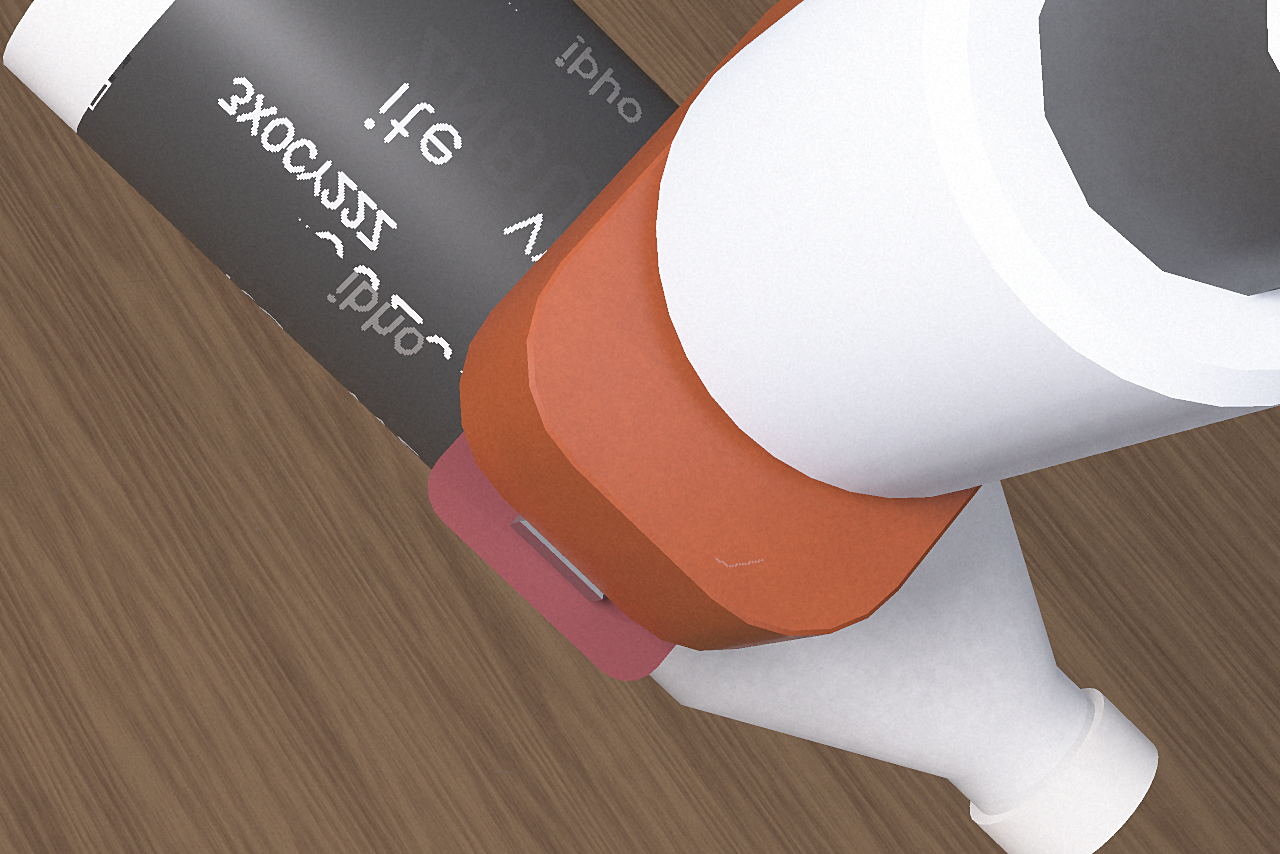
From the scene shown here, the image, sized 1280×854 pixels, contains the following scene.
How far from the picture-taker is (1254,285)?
221 millimetres

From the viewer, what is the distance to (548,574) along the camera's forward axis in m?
0.319

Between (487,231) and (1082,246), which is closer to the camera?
(1082,246)

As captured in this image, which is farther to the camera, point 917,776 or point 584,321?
point 917,776

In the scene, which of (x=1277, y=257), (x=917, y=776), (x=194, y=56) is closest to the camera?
(x=1277, y=257)

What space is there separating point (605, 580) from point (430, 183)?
69 millimetres

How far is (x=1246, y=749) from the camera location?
128.5cm

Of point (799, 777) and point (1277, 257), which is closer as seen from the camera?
point (1277, 257)

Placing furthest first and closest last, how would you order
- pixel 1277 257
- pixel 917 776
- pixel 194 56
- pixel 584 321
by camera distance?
pixel 917 776
pixel 194 56
pixel 584 321
pixel 1277 257

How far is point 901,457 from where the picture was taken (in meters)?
0.269

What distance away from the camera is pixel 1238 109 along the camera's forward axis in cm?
19.5

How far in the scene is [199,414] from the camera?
141.4 cm

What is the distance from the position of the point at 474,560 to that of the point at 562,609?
1043 mm

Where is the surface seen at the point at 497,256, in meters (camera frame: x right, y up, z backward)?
(-0.021, 0.025, -0.345)

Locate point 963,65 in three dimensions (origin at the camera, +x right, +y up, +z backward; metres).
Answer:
(0.029, 0.033, -0.218)

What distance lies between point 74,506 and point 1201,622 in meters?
0.644

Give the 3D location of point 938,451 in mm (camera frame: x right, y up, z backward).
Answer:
(33, -3, -263)

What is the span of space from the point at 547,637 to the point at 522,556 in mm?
1017

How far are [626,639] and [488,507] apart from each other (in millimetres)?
26

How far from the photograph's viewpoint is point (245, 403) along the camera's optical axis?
1.418 meters

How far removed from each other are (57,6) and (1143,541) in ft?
3.559

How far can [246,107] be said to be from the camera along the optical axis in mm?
342

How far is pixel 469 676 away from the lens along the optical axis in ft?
4.324
